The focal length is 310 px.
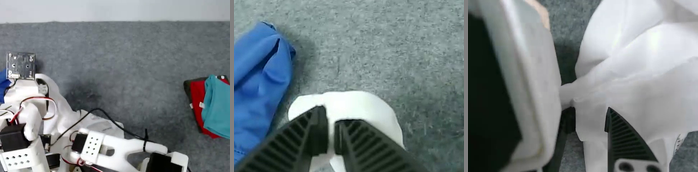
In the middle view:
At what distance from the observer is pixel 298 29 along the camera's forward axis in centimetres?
40.7

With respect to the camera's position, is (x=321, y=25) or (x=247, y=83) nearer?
(x=247, y=83)

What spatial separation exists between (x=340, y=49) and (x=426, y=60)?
10.4 centimetres

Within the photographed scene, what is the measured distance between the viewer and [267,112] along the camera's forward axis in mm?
320

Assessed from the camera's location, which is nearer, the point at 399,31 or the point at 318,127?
the point at 318,127

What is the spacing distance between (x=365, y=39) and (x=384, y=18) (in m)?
0.038

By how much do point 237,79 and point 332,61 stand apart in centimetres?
11.1

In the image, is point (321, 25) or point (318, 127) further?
point (321, 25)

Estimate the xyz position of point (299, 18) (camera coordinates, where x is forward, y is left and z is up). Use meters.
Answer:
(0.415, 0.067, 0.091)

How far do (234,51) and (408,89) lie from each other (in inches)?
7.78

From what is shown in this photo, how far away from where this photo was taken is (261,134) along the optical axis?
0.321 meters

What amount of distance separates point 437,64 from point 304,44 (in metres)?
0.165

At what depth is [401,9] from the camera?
0.393 metres

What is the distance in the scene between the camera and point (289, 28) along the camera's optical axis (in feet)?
1.347

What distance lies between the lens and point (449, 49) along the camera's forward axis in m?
0.357

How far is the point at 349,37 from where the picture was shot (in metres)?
0.388

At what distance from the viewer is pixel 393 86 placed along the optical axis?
0.348 metres

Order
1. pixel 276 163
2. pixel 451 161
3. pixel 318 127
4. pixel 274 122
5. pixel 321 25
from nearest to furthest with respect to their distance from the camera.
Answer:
pixel 276 163 < pixel 318 127 < pixel 451 161 < pixel 274 122 < pixel 321 25

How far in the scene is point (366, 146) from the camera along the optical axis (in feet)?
0.351

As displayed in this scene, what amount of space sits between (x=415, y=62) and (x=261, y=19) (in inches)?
8.71

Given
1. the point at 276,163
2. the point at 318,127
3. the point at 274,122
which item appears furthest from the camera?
the point at 274,122

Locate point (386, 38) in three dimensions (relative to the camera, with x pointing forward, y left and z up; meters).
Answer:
(0.378, -0.046, 0.059)

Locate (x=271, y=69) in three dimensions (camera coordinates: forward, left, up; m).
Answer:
(0.324, 0.082, 0.017)
